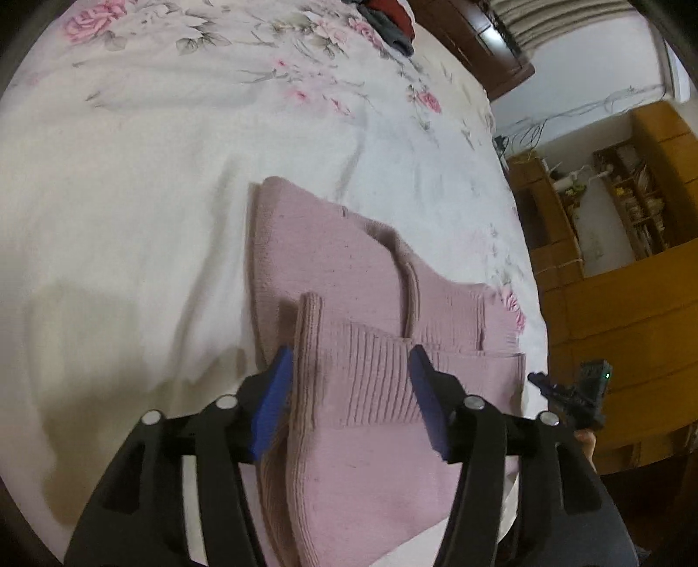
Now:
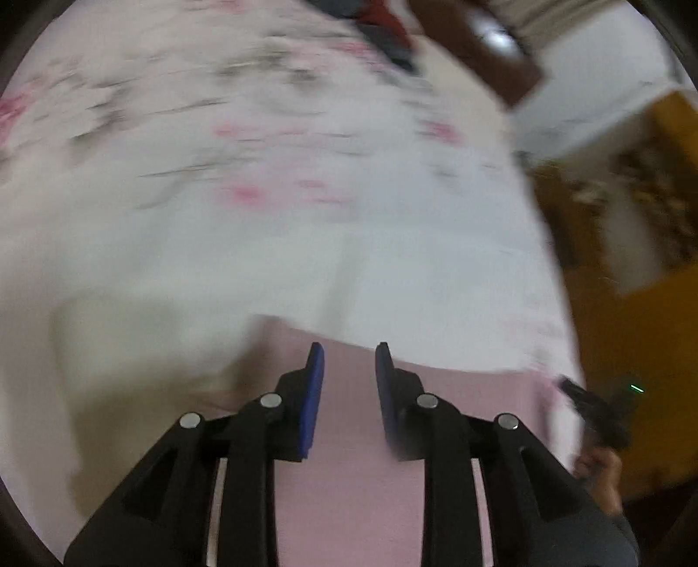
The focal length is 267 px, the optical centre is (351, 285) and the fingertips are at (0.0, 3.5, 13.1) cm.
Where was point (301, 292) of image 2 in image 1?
[328, 152]
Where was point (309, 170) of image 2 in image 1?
[333, 95]
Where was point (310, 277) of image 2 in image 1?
[334, 147]
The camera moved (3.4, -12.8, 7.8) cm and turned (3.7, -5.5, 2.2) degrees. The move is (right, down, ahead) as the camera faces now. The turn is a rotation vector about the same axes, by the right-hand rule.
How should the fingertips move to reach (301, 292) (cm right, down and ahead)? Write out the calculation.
Same point in image 1: (328, 152)
Lens distortion: too large to triangulate
Depth ~ 18.9 cm
Right of the camera = (x - centre x) * depth / focal length = (301 - 351) * 18.9 / 267 = -3.5 cm
Down from the camera = (y - centre y) * depth / focal length = (292 - 285) * 18.9 / 267 = 0.5 cm
From the fingertips = (right, down, depth) - fingertips = (-3.5, 0.5, 18.9) - (0.0, 3.5, 13.1) = (-3.5, -3.0, 5.8) cm
Between the fingers? no
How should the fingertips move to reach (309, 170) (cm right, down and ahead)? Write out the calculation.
Same point in image 1: (333, 95)
Lens distortion: too large to triangulate
Depth ~ 23.1 cm
Right of the camera ~ -3.9 cm
Down from the camera ~ -10.7 cm
From the fingertips = (right, down, depth) - fingertips = (-3.9, -10.7, 23.1) - (0.0, 3.5, 13.1) = (-3.9, -14.2, 10.0) cm
Between the fingers? no
